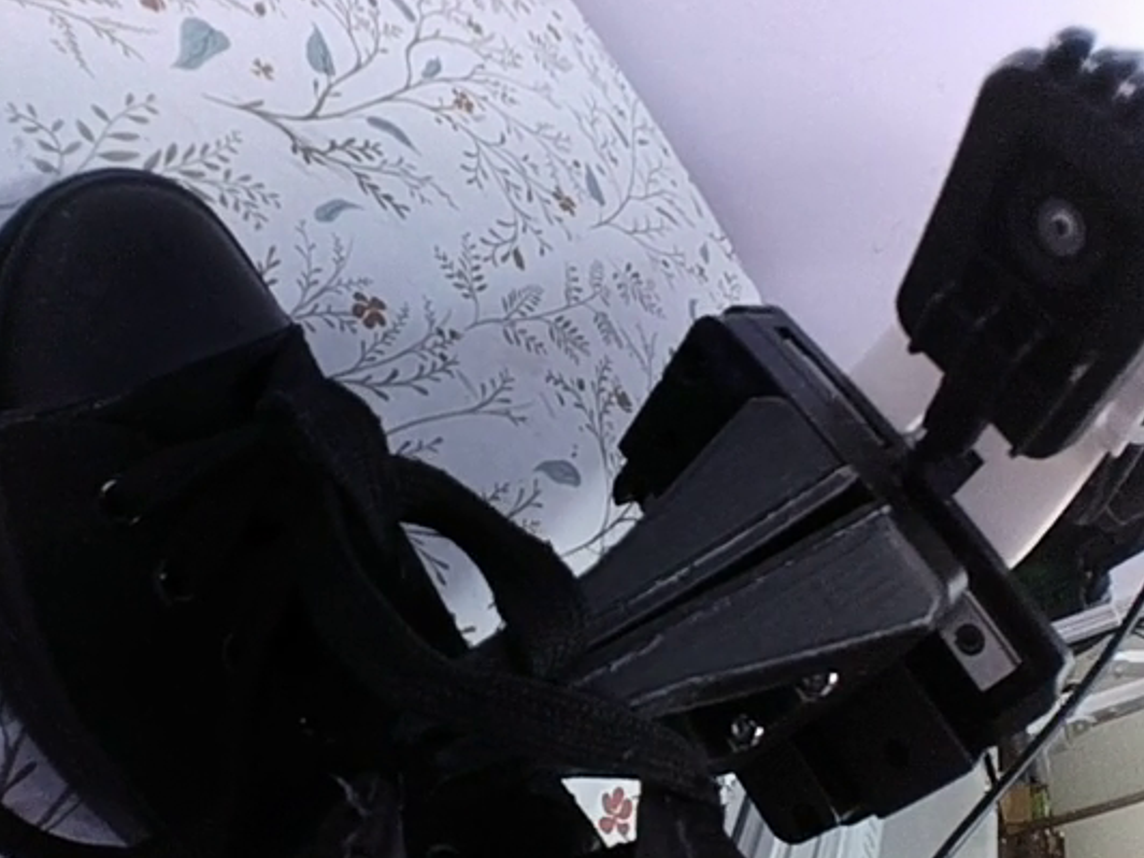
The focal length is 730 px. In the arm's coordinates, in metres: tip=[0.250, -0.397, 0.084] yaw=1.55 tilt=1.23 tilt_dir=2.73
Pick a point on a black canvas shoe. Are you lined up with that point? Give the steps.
Black canvas shoe: pixel (207, 613)
Where the gripper would land if lowered vertically: (520, 801)
Error right in the picture: about -0.034 m
Error up in the picture: about 0.028 m
Picture right, in the arm's axes = (cos(yaw), sin(yaw)) = (cos(1.55), sin(1.55)) = (0.021, 1.000)
Picture up, in the arm's axes = (-sin(yaw), cos(yaw)) = (-1.000, 0.021)
Move = error right * picture right + error up * picture up = -0.034 * (0.021, 1.000) + 0.028 * (-1.000, 0.021) = (-0.029, -0.033) m
New position = tip + move = (0.250, -0.397) + (-0.029, -0.033) = (0.221, -0.430) m
Distance to move = sqrt((-0.029)^2 + (-0.033)^2) = 0.044 m
Lined up (within 0.02 m)? 0.044 >= 0.02, so no
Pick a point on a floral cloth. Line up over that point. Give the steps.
Floral cloth: pixel (446, 181)
Where the gripper would land if lowered vertically: (520, 801)
Error right in the picture: about 0.034 m (as if seen from straight overhead; perspective puts the point's pixel left of the landing spot)
Error up in the picture: about 0.244 m
Picture right, in the arm's axes = (cos(yaw), sin(yaw)) = (cos(1.55), sin(1.55)) = (0.021, 1.000)
Picture up, in the arm's axes = (-sin(yaw), cos(yaw)) = (-1.000, 0.021)
Move = error right * picture right + error up * picture up = 0.034 * (0.021, 1.000) + 0.244 * (-1.000, 0.021) = (-0.243, 0.039) m
New position = tip + move = (0.250, -0.397) + (-0.243, 0.039) = (0.007, -0.358) m
Distance to move = sqrt((-0.243)^2 + 0.039^2) = 0.246 m
Already lined up (within 0.02 m)? 0.246 >= 0.02, so no
